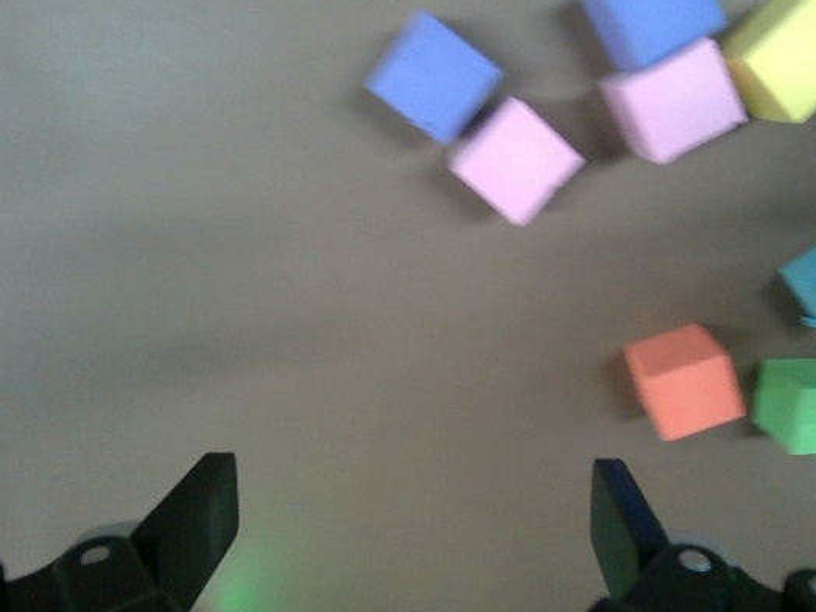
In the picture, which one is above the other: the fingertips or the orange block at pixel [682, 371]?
the orange block at pixel [682, 371]
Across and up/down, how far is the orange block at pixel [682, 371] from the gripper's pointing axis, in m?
right 0.183 metres and down 0.046 metres
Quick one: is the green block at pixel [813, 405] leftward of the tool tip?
no
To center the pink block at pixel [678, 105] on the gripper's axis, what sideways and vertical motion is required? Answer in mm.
right 156 millimetres and up 143 millimetres
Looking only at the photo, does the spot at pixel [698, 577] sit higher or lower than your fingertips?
lower
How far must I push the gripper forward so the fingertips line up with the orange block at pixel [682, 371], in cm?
28.6 centimetres
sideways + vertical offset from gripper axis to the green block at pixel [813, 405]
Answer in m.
right 0.288 metres and down 0.076 metres
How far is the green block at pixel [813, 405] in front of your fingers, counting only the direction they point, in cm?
29.2 centimetres
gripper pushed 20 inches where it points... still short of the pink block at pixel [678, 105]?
no
